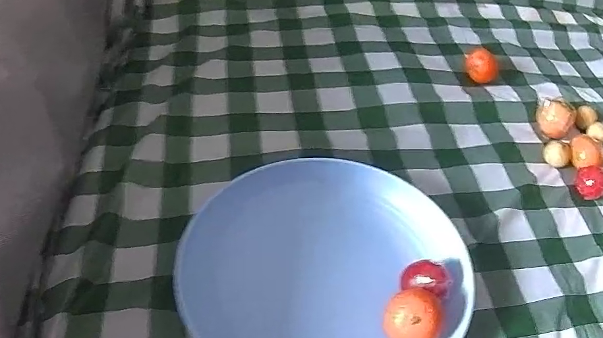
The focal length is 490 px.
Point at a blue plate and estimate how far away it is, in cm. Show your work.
Pixel: (256, 257)
Edges: (173, 271), (474, 299)
Size in pixels = sqrt((474 - 173)^2 + (299 - 271)^2) = 302 px
Actual size ≈ 19.3 cm
Depth = focal length * actual size / size in pixels = 490 * 19.3 / 302 = 31.3 cm
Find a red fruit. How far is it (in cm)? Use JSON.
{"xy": [427, 278], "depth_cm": 30.5}
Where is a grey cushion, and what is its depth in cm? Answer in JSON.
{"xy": [17, 114], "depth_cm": 28.7}
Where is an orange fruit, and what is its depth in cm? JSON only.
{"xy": [412, 317], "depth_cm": 28.7}
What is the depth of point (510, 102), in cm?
45.6
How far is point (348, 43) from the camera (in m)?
0.51
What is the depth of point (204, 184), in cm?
38.5
